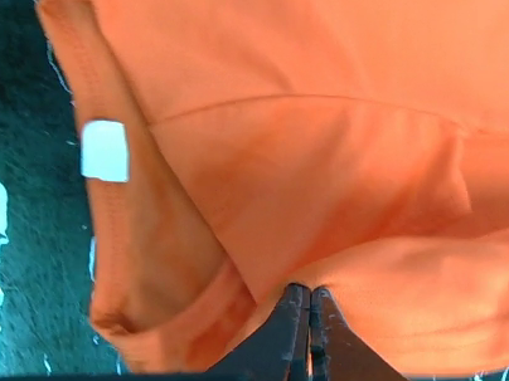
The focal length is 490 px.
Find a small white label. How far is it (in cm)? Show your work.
Location: (105, 149)
Edges: (104, 121), (104, 180)
Apparent size = 180 − 121 = 59 px
Real size ≈ 2.6 cm
Depth = focal length × real size / apparent size = 490 × 2.6 / 59 = 21.6 cm
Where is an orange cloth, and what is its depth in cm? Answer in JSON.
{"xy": [455, 142], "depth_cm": 29.6}
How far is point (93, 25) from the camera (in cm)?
20.7
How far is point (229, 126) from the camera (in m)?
0.24
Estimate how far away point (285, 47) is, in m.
0.24
